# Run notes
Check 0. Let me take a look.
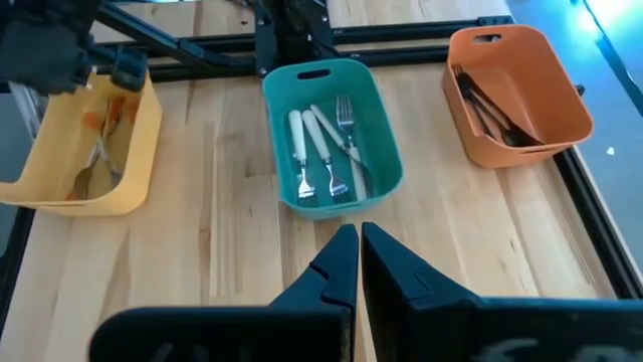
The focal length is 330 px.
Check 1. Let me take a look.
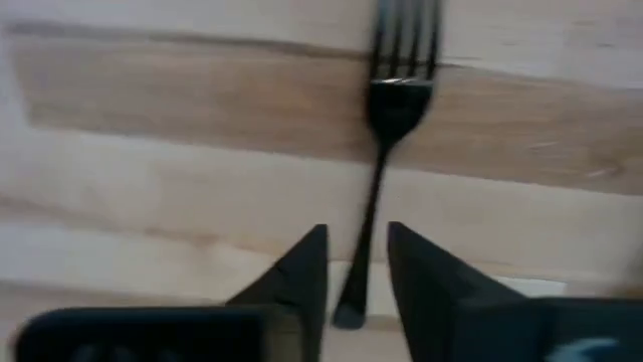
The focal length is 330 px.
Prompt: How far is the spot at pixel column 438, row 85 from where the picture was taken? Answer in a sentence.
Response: The spot at pixel column 438, row 85 is at a depth of 12.5 cm.

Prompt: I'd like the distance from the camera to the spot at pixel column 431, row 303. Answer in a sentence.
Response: The range from the camera to the spot at pixel column 431, row 303 is 6.9 cm.

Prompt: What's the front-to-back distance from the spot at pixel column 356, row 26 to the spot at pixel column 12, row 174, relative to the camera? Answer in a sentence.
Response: Measured from the camera, the spot at pixel column 12, row 174 sits behind the spot at pixel column 356, row 26 by 3.2 cm.

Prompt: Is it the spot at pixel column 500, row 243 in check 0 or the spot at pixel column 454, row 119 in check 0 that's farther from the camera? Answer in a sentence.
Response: Given the spot at pixel column 500, row 243 in check 0 and the spot at pixel column 454, row 119 in check 0, the farther one from the lens is the spot at pixel column 454, row 119 in check 0.

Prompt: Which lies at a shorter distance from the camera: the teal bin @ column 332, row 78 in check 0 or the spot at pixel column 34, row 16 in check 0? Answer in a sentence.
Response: Weighing the teal bin @ column 332, row 78 in check 0 against the spot at pixel column 34, row 16 in check 0 for camera distance, the nearer is the spot at pixel column 34, row 16 in check 0.

